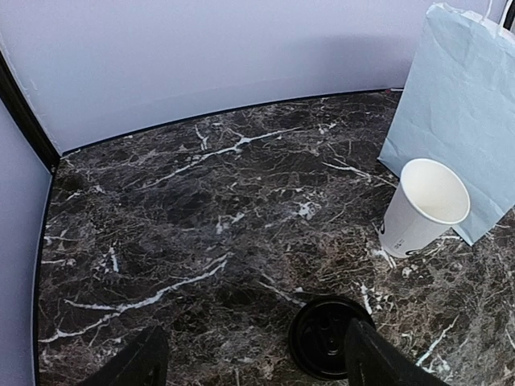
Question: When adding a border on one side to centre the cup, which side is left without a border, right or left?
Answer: left

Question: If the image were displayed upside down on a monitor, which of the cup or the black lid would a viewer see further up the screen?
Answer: the black lid

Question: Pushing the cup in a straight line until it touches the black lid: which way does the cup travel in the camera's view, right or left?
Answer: left

